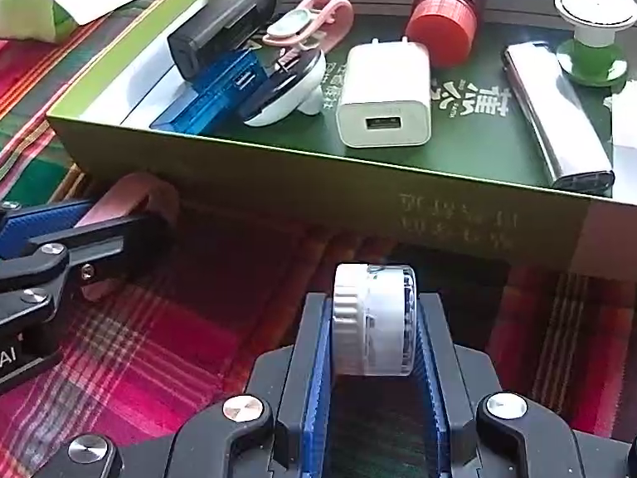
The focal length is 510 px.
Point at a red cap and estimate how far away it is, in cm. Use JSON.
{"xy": [441, 22], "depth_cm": 19.3}
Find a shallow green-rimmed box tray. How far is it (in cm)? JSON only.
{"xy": [483, 198], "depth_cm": 12.9}
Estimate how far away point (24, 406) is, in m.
0.134
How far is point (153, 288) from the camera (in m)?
0.161
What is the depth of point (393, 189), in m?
0.138
